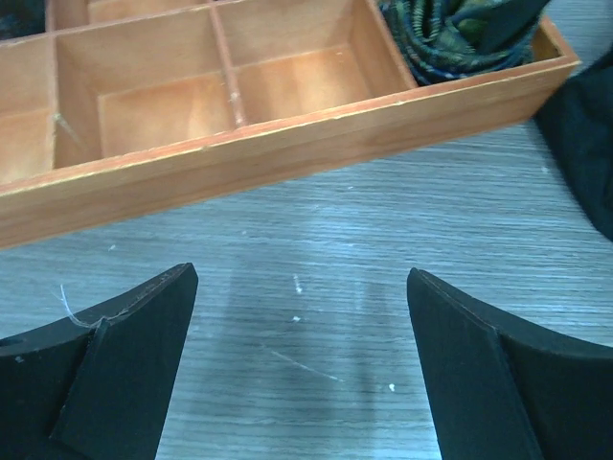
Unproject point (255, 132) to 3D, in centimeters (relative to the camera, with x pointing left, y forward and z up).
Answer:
(2.4, 17.2, 4.6)

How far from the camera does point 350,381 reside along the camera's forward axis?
0.177 metres

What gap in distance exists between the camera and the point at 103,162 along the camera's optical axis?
0.167 metres

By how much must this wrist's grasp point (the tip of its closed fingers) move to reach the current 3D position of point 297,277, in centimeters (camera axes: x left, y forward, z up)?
(0.3, 4.6, -0.7)

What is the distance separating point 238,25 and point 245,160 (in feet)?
0.289

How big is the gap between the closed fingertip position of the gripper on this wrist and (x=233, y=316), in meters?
0.057

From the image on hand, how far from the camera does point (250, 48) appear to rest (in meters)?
0.231

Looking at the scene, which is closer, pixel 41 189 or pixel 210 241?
pixel 41 189

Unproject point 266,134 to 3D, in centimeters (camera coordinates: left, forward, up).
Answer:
(1.8, 17.3, 4.5)

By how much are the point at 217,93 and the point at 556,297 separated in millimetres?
225

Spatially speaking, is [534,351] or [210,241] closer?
[534,351]

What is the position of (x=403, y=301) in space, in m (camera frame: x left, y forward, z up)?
(-0.050, 0.192, -0.035)

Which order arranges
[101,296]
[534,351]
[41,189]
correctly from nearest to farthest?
1. [534,351]
2. [41,189]
3. [101,296]

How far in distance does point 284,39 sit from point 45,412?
0.750 feet

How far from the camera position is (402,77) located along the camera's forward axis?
0.185 metres

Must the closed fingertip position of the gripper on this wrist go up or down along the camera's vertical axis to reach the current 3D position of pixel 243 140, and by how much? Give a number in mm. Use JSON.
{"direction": "up", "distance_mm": 59}

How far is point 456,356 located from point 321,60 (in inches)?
8.11

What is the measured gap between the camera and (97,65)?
0.693ft

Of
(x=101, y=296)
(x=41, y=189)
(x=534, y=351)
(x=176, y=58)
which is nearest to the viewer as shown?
(x=534, y=351)

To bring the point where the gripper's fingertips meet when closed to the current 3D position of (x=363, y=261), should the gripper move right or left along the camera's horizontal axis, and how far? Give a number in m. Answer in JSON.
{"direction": "right", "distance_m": 0.032}

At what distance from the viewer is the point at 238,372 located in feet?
0.584

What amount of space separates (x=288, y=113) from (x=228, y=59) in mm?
53

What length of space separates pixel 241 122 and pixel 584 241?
195mm

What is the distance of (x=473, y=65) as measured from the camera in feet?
0.605

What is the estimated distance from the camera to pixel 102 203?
0.187 m

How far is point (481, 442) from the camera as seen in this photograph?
88 millimetres
